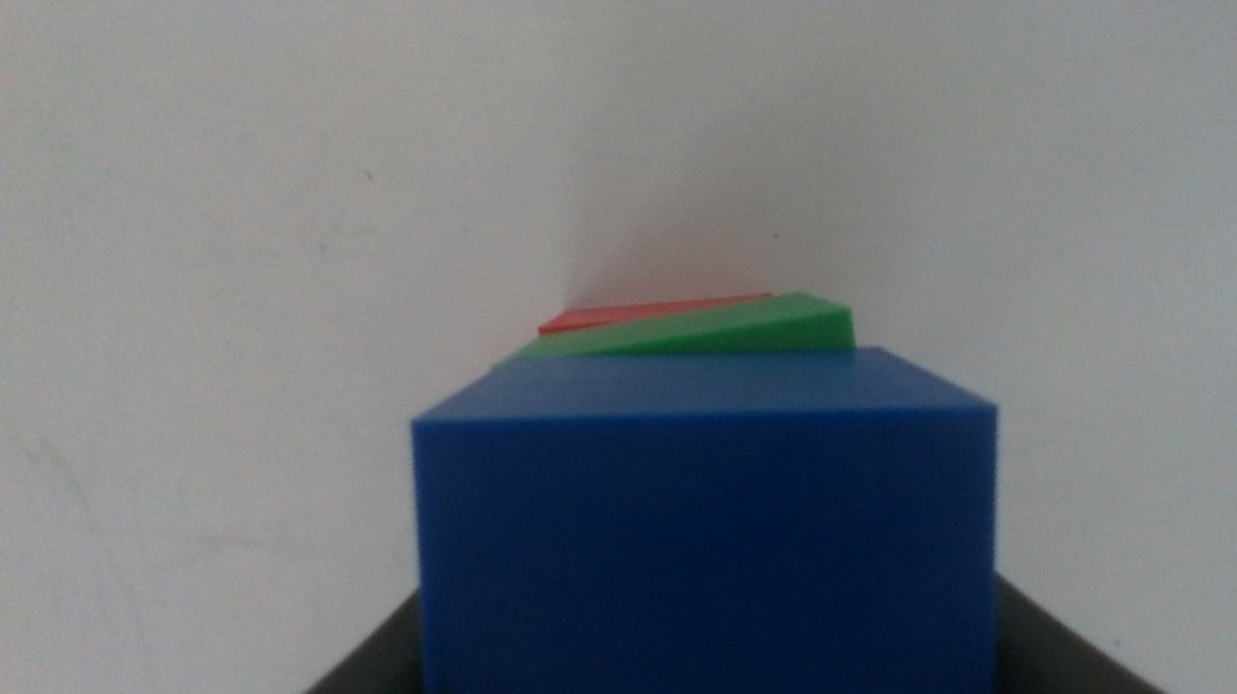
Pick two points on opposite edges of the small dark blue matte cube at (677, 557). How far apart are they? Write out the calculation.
True span ≈ 5.4 cm
Opposite edges: (420, 557), (993, 557)
Span in pixels = 993 - 420 = 573 px
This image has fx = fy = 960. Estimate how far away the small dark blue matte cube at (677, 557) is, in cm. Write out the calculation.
Depth = focal length * true span / span in pixels = 960 * 5.4 / 573 = 9.0 cm
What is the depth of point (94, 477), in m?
0.23
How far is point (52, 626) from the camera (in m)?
0.23
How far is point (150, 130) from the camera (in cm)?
21.9
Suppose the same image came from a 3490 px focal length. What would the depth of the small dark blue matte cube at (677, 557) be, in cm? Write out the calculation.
Depth = focal length * true span / span in pixels = 3490 * 5.4 / 573 = 32.9 cm
